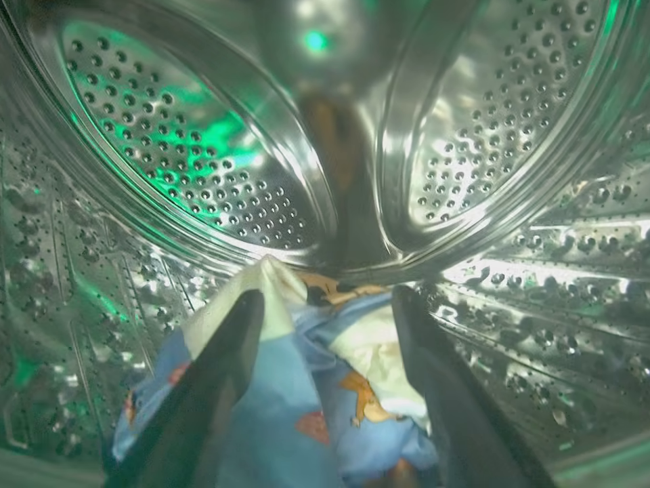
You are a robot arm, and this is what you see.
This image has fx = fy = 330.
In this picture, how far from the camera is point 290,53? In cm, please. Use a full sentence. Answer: In camera coordinates, point 290,53 has a depth of 26.8 centimeters.
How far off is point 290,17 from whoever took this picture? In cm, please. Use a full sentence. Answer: The depth of point 290,17 is 25.2 centimeters.
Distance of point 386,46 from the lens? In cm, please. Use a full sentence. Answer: Point 386,46 is at a depth of 26.5 centimeters.
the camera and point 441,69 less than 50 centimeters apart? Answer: Yes.
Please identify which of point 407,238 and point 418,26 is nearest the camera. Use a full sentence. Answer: The nearer to the camera, of point 407,238 and point 418,26, is point 418,26.
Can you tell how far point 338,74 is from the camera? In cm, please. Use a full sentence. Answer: From the viewpoint of this photo, point 338,74 is 27.7 centimeters away.
